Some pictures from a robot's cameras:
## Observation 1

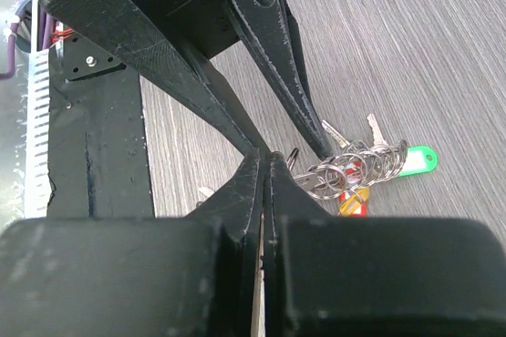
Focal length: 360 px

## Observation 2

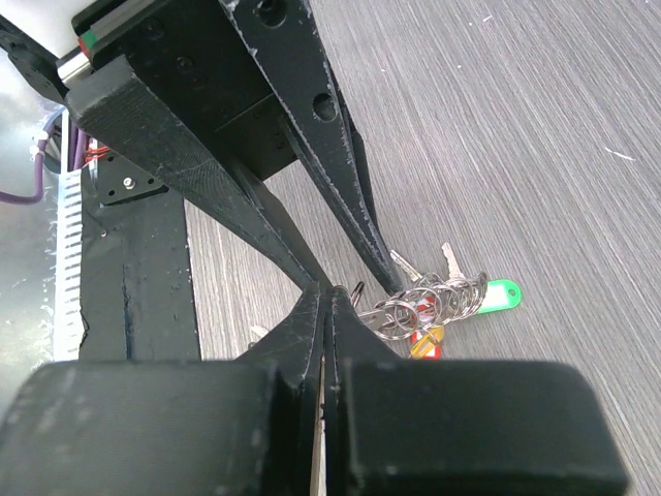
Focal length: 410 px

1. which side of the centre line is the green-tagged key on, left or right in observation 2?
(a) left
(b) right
(b)
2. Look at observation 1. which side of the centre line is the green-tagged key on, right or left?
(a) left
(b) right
(b)
